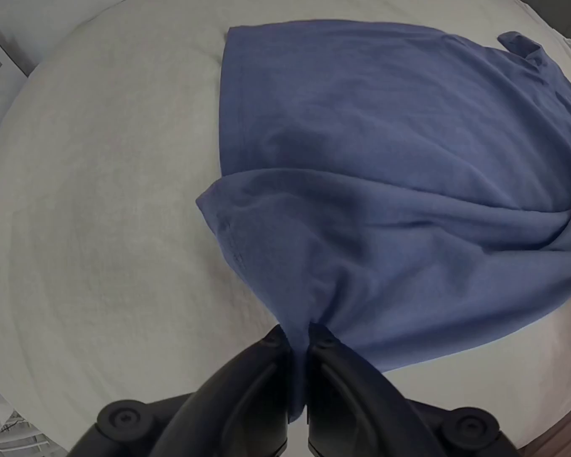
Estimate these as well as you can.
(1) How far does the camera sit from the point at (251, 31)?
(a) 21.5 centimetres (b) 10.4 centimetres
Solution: (a)
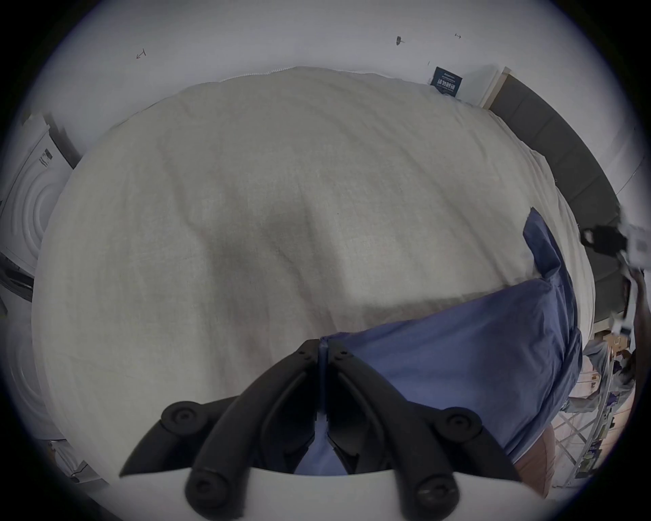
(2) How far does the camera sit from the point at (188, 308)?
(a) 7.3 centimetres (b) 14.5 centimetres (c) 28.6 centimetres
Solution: (b)
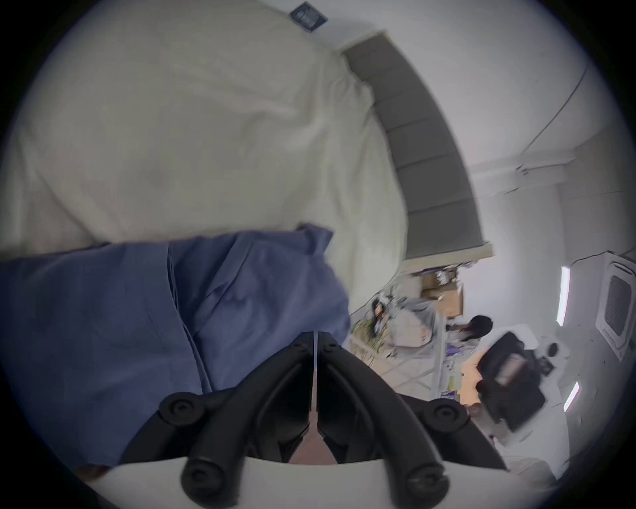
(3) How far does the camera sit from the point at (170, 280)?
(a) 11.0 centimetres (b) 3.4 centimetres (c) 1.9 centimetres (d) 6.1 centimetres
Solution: (a)
